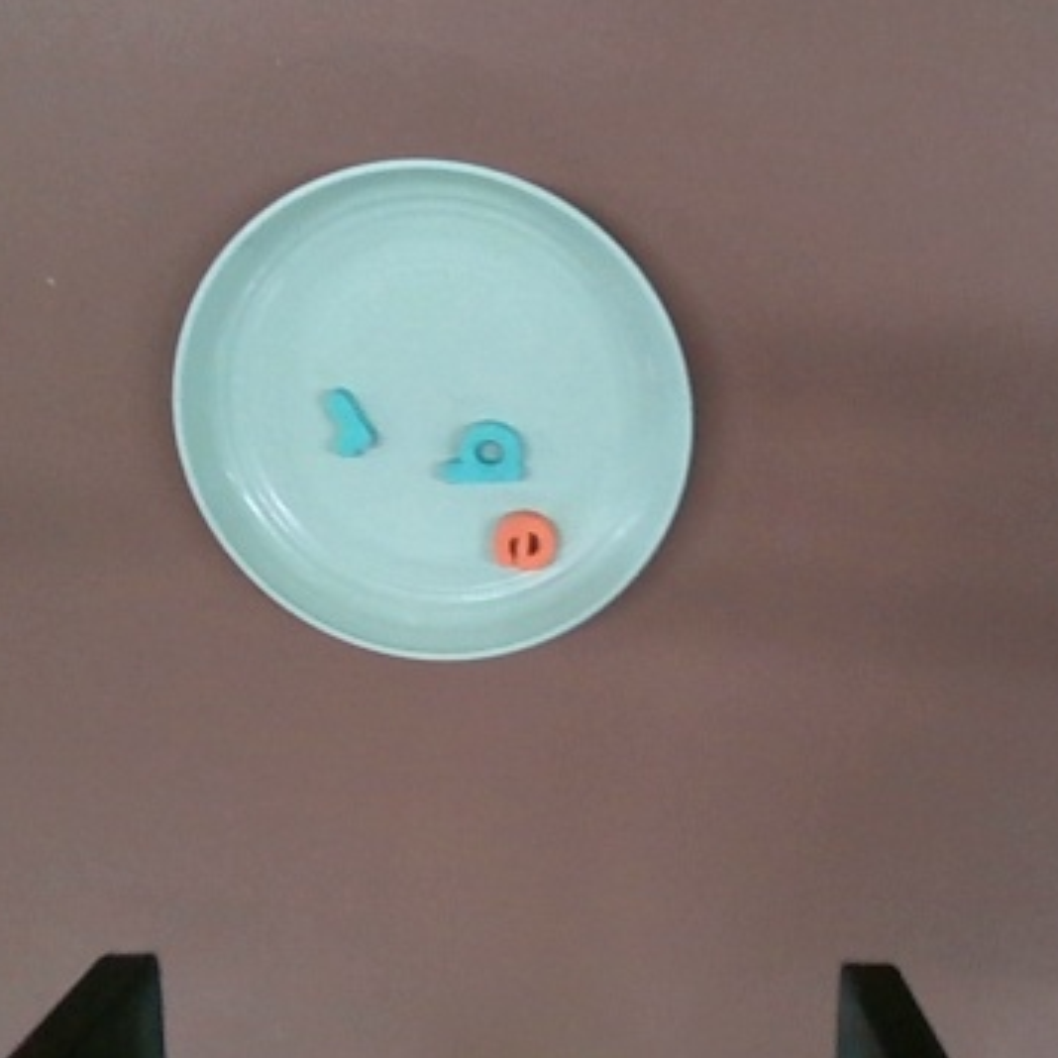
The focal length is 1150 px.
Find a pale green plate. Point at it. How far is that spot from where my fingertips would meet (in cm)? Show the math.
Where the fingertips would meet: at (511, 988), depth ~ 16.4 cm
Pale green plate: at (450, 295), depth ~ 44.3 cm
Ahead = object depth - fingertip depth = 44.3 - 16.4 = 27.9 cm
Right of the fingertips ~ -4.2 cm
Down from the fingertips ~ -16.5 cm
Distance = sqrt(ahead**2 + right**2 + down**2) = sqrt(27.9**2 + (-4.2)**2 + (-16.5)**2) = 32.7 cm
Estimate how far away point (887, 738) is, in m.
0.525
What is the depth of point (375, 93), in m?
0.420
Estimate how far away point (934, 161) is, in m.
0.428
